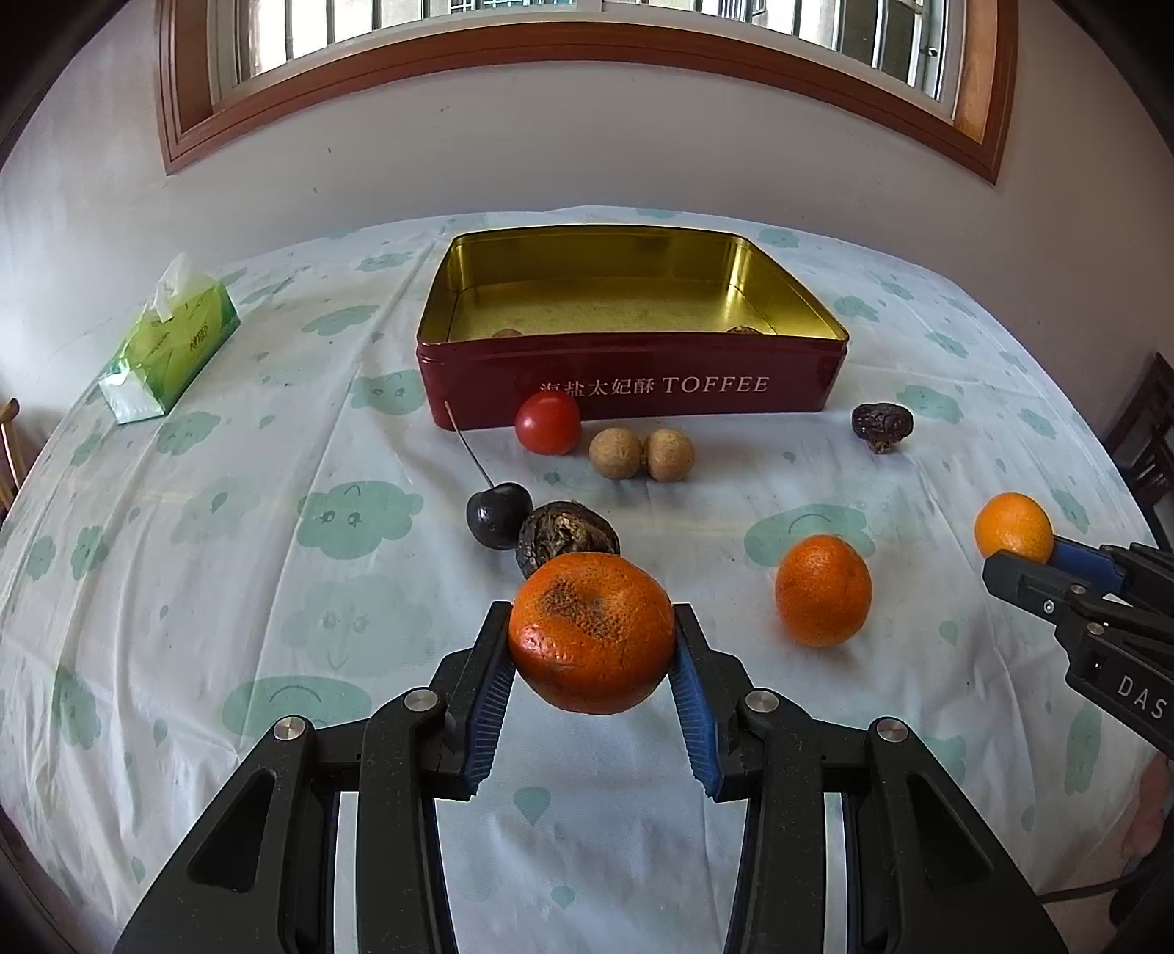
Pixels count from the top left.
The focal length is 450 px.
### Vertically in the frame, which direction is the dark-spotted mandarin from the cherry tomato at pixel x=547, y=423: down or up?
Down

### hey, quick one: if someone slid the open red toffee tin at pixel x=632, y=375 over to the dark-spotted mandarin, would it be getting closer to the camera or farther from it?
Closer

### How does the dark-spotted mandarin compare with the dark wrinkled fruit at pixel x=567, y=533 in distance from the camera? Answer closer or farther.
Closer

